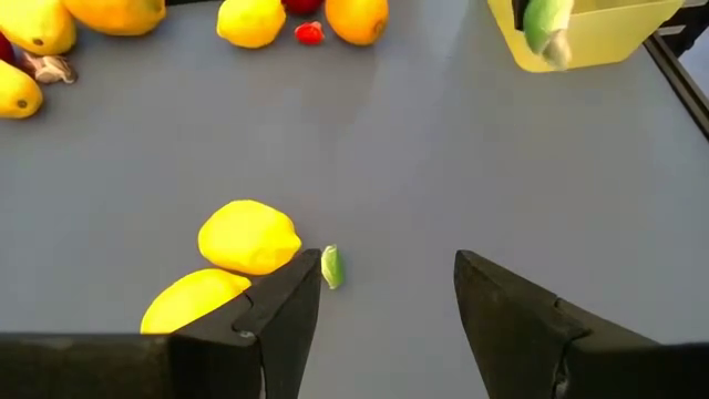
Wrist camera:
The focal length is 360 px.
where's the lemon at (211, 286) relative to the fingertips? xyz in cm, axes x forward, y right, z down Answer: 11.1, -10.0, 3.2
